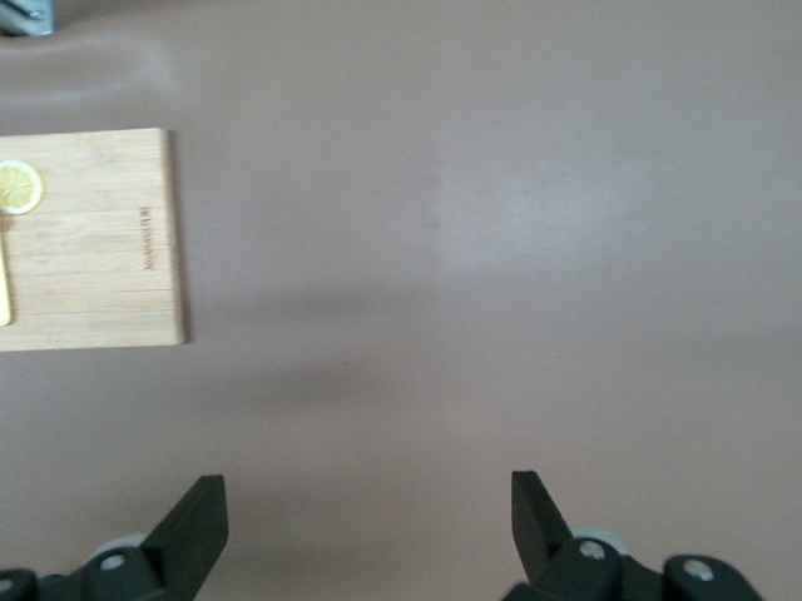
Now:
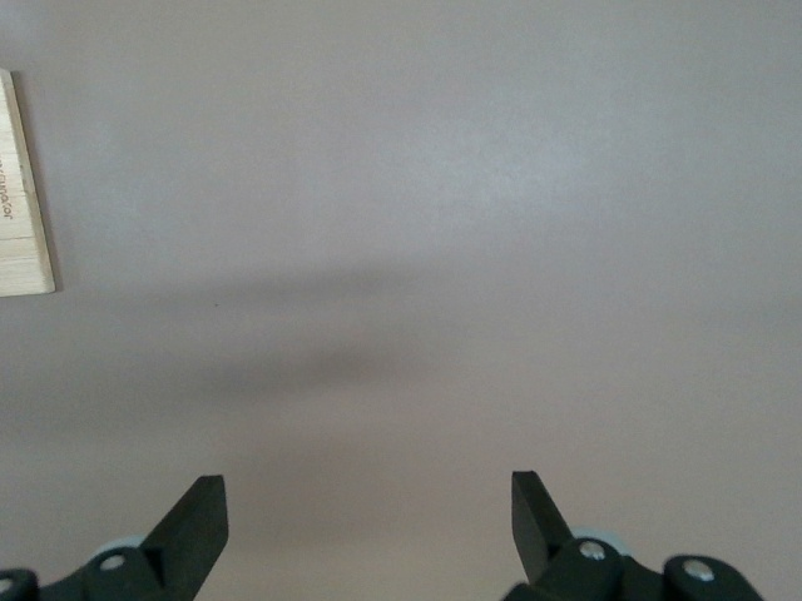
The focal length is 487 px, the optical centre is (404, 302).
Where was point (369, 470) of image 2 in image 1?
[491, 537]
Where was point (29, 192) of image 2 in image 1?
[171, 245]
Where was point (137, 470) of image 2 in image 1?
[249, 527]
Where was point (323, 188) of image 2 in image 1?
[464, 250]
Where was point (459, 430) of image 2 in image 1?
[587, 498]
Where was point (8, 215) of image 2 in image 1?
[150, 267]
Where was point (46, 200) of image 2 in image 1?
[185, 253]
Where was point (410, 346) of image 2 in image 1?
[542, 410]
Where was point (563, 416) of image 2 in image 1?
[697, 488]
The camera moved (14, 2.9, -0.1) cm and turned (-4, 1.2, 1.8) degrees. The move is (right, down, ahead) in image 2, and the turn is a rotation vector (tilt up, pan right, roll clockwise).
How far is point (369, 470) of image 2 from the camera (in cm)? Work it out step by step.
Match in image 1: (491, 537)
Lens distortion: small
Without the rotation = (491, 537) rotated by (4, -1.2, -1.8) degrees = (485, 493)
Shift in x = 485 − 369 = 116 px
Pixels from centre = 485 − 404 = 81 px
Depth = (focal length × move right − pixels from centre × move ahead) / shift = (487 × 14 − 81 × (-0.1)) / 116 = (6818 − (-8.1)) / 116 = 6826.1 / 116 = 58.8 cm
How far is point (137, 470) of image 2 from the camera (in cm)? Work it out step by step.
Match in image 1: (249, 527)
Lens distortion: small
Without the rotation = (249, 527) rotated by (4, -1.2, -1.8) degrees = (249, 493)
Shift in x = 249 − 137 = 112 px
Pixels from centre = 249 − 404 = -155 px
Depth = (focal length × move right − pixels from centre × move ahead) / shift = (487 × 14 − (-155) × (-0.1)) / 112 = (6818 − 15.5) / 112 = 6802.5 / 112 = 60.7 cm
